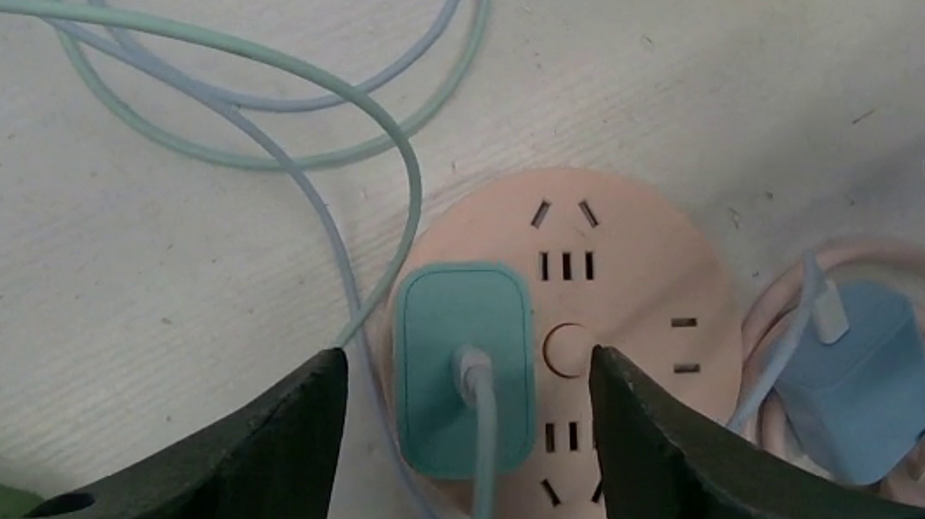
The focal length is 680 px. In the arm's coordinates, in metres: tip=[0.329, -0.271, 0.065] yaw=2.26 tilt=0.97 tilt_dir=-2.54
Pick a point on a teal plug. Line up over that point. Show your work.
Teal plug: pixel (452, 308)
Where the gripper would land: (468, 356)
Gap right in the image ≈ -0.003 m
Gap up in the image ≈ 0.010 m
Image right, in the arm's axes = (cos(yaw), sin(yaw)) = (cos(2.26), sin(2.26)) = (-0.636, 0.772)
Image up, in the arm's axes = (-sin(yaw), cos(yaw)) = (-0.772, -0.636)
Move = gap right × image right + gap up × image up = -0.003 × (-0.636, 0.772) + 0.010 × (-0.772, -0.636) = (-0.006, -0.009) m
New position = tip + move = (0.329, -0.271) + (-0.006, -0.009) = (0.323, -0.280) m
Distance to move = √((-0.006)² + (-0.009)²) = 0.011 m
Lined up to begin with (within 0.02 m)? 0.011 < 0.02, so yes
